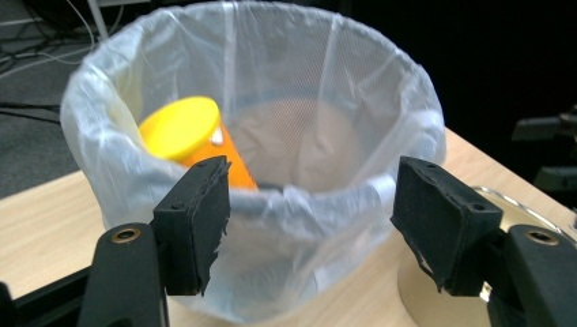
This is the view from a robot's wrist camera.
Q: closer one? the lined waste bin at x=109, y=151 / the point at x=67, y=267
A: the lined waste bin at x=109, y=151
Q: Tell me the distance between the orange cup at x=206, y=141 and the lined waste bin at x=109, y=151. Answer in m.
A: 0.066 m
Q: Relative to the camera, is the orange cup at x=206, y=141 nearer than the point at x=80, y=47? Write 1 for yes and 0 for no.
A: 1
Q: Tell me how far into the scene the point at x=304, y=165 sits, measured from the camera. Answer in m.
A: 0.342 m
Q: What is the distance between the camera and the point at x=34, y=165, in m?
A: 1.177 m
